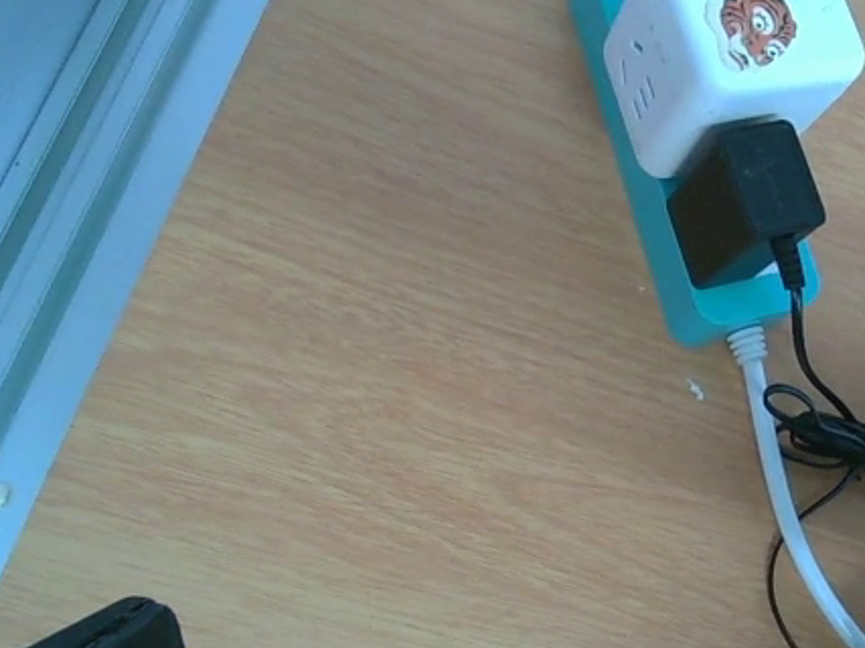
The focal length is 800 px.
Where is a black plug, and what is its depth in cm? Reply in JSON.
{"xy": [748, 203], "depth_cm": 22.7}
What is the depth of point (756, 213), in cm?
22.7
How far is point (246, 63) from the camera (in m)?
0.29
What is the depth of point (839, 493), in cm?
29.9
